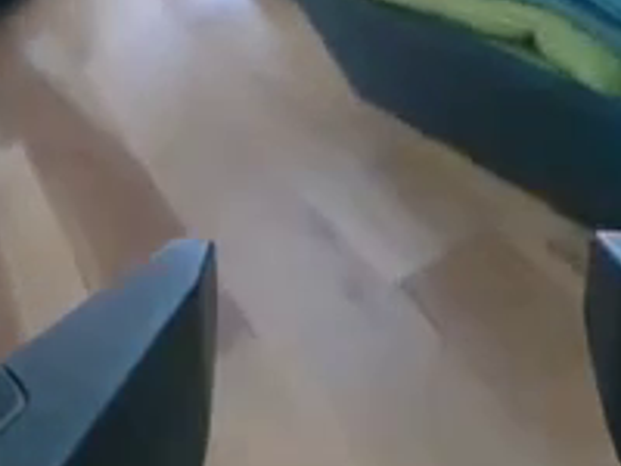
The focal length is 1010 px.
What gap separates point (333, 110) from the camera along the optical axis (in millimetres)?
433

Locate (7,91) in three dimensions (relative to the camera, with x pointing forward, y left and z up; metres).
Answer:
(0.574, 0.175, 0.082)

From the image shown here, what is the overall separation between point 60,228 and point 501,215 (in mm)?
197

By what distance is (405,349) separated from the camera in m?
0.313

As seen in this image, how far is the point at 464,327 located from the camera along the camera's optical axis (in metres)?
0.310

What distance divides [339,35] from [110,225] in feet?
0.408

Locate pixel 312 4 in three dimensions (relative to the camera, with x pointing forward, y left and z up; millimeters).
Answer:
(403, -1, 94)

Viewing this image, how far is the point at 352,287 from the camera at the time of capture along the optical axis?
1.121 ft

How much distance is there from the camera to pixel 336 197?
1.255 feet

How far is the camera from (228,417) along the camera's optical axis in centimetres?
31.6

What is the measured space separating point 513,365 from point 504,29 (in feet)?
0.315

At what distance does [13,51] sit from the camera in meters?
0.619

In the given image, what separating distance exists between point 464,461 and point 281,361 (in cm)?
7.5

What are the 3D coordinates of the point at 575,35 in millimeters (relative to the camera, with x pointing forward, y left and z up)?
(269, -72, 54)

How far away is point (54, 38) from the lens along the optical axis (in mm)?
615

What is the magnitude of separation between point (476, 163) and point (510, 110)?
0.196ft

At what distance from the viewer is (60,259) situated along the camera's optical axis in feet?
1.371

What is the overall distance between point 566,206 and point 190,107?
0.217 metres
